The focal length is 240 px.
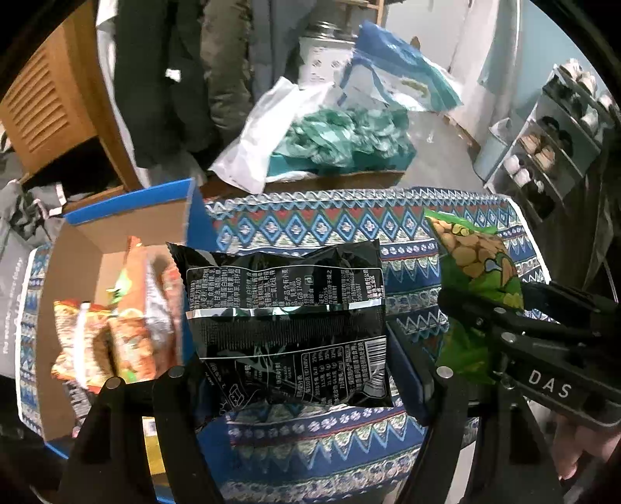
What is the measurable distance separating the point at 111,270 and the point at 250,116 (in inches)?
14.46

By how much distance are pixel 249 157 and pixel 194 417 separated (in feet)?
1.44

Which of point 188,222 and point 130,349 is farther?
point 188,222

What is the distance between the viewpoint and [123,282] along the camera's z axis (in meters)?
0.18

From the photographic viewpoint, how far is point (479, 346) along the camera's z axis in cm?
10.5

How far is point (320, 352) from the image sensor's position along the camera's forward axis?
0.09 metres

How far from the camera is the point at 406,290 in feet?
1.02

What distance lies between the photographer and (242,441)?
0.19 metres

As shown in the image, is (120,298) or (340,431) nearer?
(120,298)

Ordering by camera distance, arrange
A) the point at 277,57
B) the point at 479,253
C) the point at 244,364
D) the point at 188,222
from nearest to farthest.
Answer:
the point at 244,364
the point at 479,253
the point at 188,222
the point at 277,57

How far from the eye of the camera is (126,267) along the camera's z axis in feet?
0.62

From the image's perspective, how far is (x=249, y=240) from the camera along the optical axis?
300 millimetres

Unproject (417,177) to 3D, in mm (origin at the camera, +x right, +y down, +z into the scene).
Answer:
(513, -400, 1004)

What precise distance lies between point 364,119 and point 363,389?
47.2cm

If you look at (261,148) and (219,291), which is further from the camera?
(261,148)

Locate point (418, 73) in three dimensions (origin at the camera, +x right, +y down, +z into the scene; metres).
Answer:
(0.195, -0.336, 0.294)

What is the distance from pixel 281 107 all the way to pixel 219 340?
46.2 cm

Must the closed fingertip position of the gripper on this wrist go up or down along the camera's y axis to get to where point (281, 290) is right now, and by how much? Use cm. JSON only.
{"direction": "up", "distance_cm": 2.3}

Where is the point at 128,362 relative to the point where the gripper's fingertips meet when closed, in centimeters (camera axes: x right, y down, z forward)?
(-15.3, 5.1, 1.5)

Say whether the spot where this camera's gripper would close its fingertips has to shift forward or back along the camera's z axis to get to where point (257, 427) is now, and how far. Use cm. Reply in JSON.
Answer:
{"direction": "forward", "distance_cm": 6.8}

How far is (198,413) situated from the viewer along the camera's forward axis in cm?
6.5

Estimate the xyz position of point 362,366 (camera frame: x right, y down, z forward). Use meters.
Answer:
(0.023, 0.046, 0.094)

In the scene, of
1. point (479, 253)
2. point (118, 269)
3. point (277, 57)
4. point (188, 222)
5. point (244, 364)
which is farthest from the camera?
point (277, 57)

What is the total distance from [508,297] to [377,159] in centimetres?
43.3

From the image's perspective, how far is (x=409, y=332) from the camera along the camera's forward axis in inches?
11.16

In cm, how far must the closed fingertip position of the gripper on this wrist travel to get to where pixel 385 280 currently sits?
21.3

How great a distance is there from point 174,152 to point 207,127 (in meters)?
0.09
